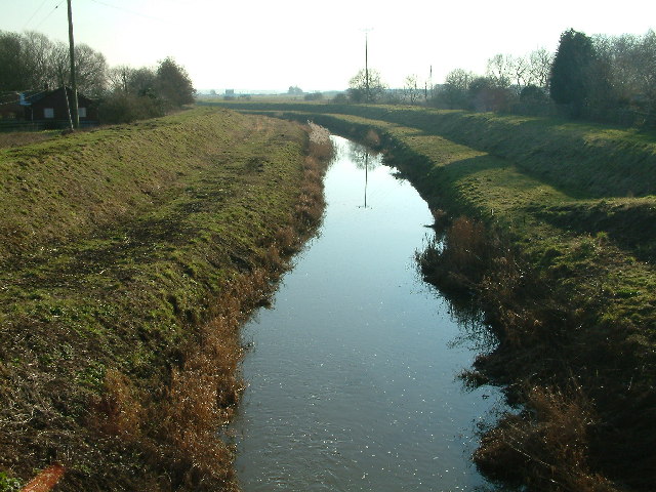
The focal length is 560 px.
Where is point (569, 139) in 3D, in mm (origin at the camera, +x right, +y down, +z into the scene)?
(12662, -5565, 29594)

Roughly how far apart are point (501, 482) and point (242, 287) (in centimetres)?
886

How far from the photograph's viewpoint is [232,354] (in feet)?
39.7

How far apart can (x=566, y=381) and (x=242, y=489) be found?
604cm

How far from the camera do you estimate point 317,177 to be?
3309 cm

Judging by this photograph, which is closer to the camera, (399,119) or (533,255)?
(533,255)

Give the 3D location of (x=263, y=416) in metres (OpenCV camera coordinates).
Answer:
(-1.19, 3.16, 10.45)

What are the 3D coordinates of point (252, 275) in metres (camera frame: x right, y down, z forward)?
(-2.24, 0.87, 16.77)

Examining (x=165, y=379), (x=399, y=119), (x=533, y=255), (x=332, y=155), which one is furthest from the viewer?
(x=399, y=119)

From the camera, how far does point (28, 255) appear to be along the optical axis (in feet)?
46.3

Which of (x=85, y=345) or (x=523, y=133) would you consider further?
(x=523, y=133)

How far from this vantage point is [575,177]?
2480cm

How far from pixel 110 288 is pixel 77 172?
10.2 m

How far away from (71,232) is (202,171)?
554 inches

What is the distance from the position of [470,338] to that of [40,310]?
964 cm

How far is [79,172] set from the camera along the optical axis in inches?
818

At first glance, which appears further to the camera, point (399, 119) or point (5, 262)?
point (399, 119)

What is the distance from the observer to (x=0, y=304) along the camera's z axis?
34.1 feet

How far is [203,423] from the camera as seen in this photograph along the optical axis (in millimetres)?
9586

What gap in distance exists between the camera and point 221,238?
17703 mm

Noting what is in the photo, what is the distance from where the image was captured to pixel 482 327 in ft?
47.7

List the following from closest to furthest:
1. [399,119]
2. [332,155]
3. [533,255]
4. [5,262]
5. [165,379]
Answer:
[165,379] → [5,262] → [533,255] → [332,155] → [399,119]

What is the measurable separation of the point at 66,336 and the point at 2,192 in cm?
872
